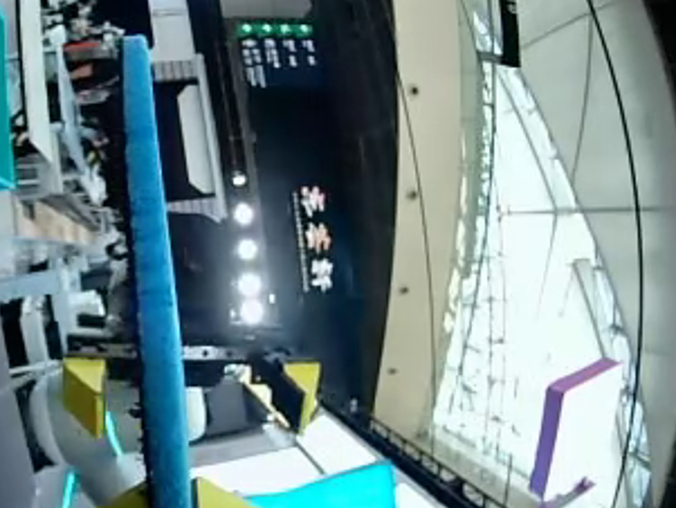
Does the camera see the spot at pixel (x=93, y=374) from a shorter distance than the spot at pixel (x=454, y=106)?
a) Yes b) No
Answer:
a
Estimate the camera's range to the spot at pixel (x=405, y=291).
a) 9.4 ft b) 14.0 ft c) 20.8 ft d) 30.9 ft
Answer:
c
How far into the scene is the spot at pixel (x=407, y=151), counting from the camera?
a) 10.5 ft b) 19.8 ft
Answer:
b
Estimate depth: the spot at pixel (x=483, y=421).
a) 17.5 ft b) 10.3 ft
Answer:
a
